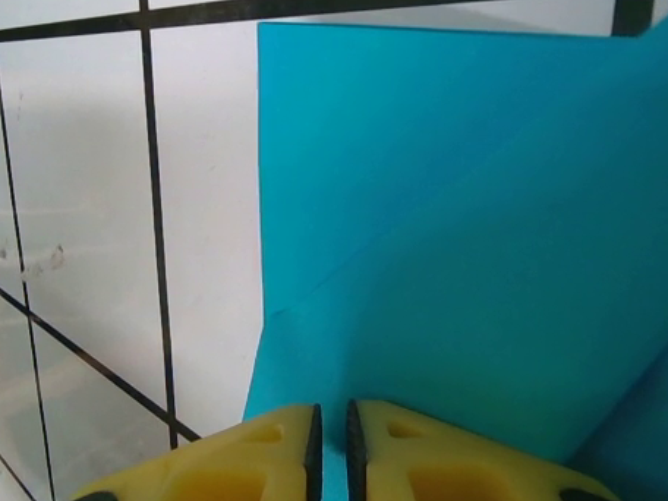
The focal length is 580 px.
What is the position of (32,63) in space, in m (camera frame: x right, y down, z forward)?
(-0.091, -0.056, 0.168)

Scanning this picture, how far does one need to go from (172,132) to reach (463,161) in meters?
0.07

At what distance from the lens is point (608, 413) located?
6.5 centimetres

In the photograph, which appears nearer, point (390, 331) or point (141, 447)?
point (390, 331)

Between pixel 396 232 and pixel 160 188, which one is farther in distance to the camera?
pixel 160 188

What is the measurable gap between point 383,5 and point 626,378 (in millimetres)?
57

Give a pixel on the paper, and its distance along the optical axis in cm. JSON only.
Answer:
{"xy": [485, 227], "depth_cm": 7.0}

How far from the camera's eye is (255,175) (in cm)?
10.8

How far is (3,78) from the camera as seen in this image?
18.8cm

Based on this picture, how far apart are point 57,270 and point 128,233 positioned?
0.06 metres

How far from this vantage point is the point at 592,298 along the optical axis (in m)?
0.06

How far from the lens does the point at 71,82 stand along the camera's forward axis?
0.15 m

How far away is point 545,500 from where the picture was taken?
0.206 ft

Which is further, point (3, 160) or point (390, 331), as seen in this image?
point (3, 160)

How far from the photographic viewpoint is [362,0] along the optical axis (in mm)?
83

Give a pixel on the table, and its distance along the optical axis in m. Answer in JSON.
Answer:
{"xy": [31, 81], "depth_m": 0.172}

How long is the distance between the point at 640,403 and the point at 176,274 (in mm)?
102

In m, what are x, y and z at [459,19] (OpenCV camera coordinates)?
(0.016, -0.030, 0.074)

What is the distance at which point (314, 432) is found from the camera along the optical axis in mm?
82
